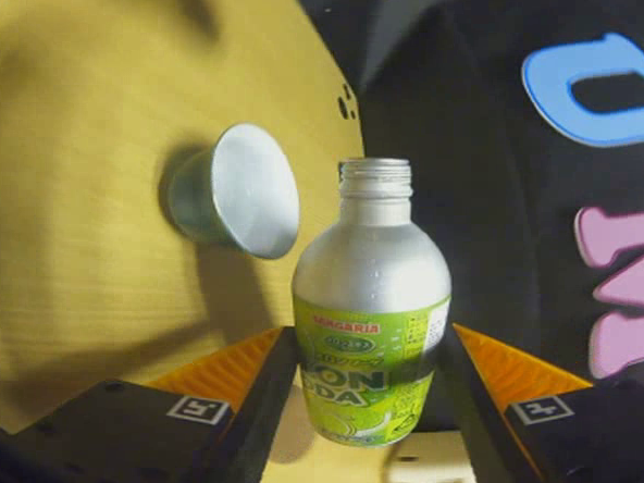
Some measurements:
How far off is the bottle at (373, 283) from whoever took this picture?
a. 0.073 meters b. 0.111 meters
b. 0.111 meters
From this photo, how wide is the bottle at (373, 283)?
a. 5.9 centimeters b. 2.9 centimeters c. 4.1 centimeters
a. 5.9 centimeters
